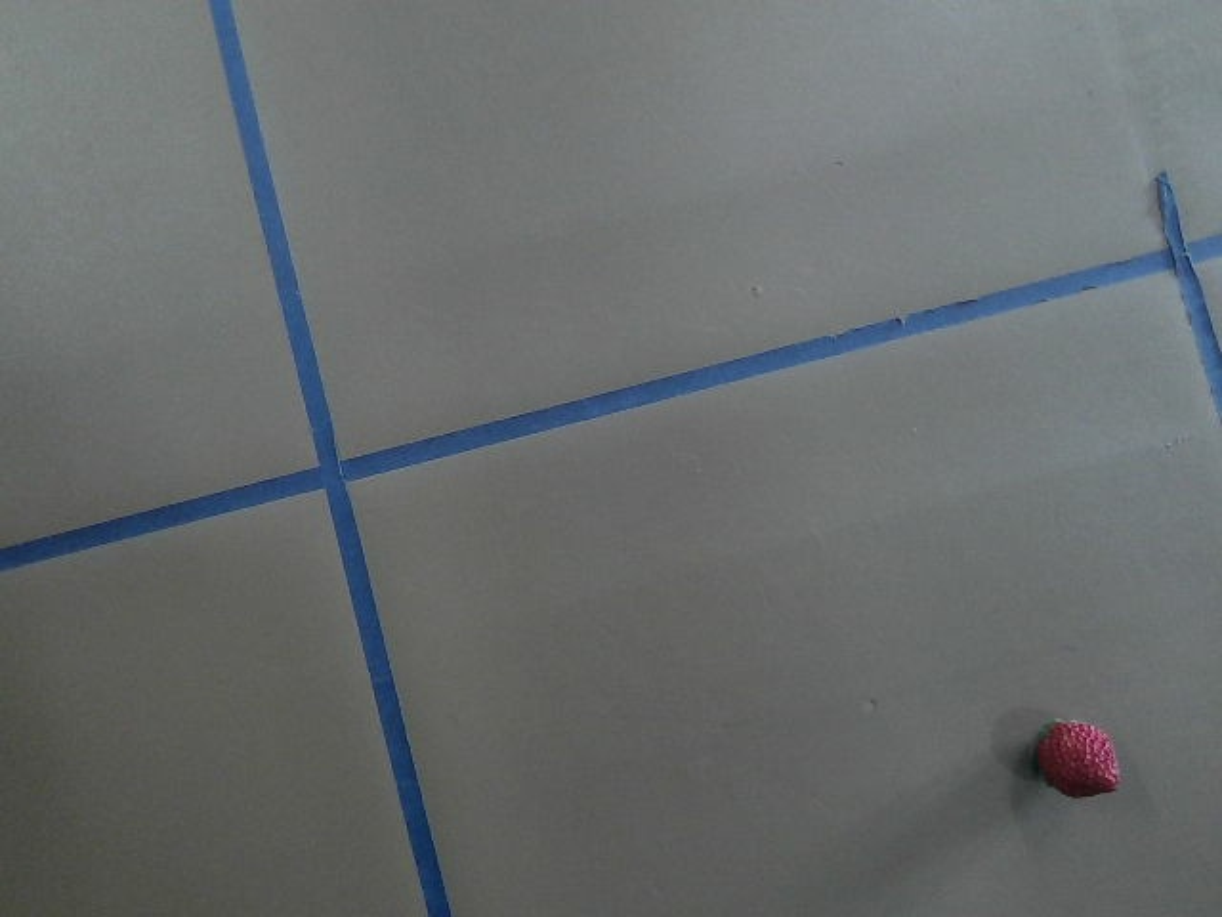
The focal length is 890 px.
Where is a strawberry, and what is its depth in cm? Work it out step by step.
Position in the image: (1075, 753)
Edge pixels: (1078, 723), (1078, 797)
Size in pixels = 797 − 723 = 74 px
True size ≈ 3.0 cm
Depth = focal length × true size / size in pixels = 890 × 3.0 / 74 = 36.1 cm
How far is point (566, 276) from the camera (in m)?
0.404
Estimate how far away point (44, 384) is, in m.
0.397
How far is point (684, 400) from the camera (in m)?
0.401
